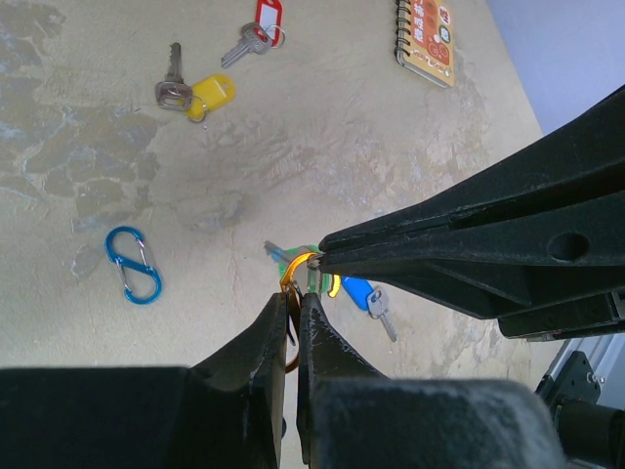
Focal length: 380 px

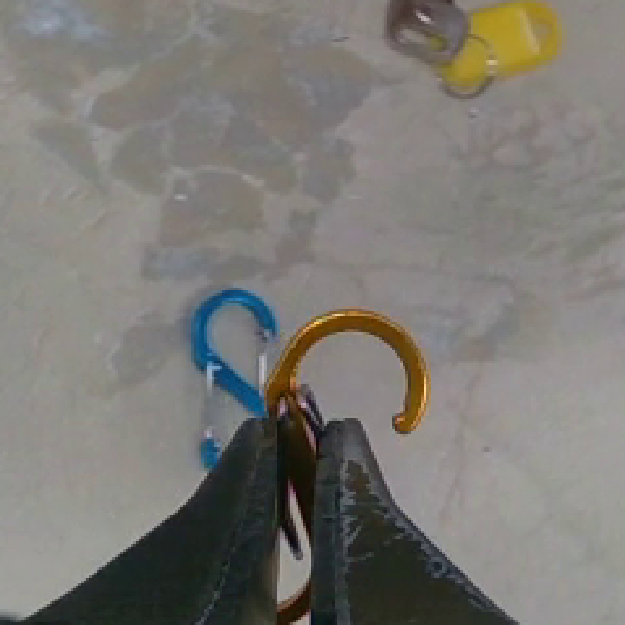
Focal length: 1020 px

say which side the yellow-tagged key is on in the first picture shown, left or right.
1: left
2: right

1: left

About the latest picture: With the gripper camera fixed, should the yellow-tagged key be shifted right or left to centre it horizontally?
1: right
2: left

2: left

